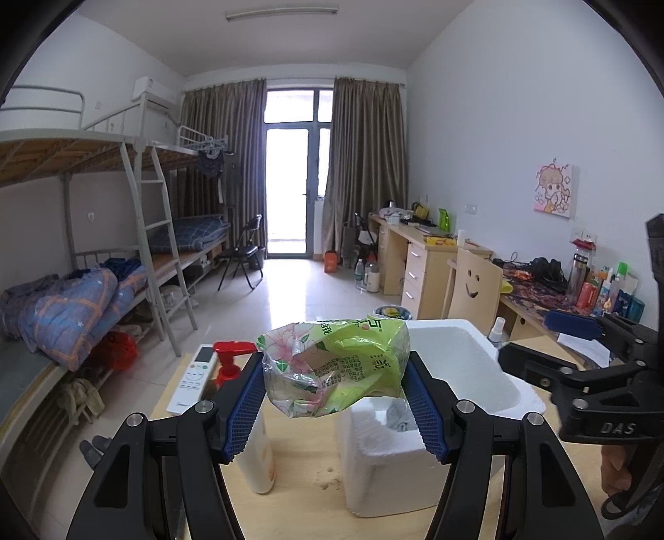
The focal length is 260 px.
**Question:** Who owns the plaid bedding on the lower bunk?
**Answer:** The photo cannot show that.

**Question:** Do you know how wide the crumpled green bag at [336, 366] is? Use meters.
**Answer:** 0.039 metres.

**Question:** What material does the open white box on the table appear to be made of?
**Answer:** Polystyrene foam

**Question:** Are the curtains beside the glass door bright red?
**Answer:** No, the curtains are a greyish brown.

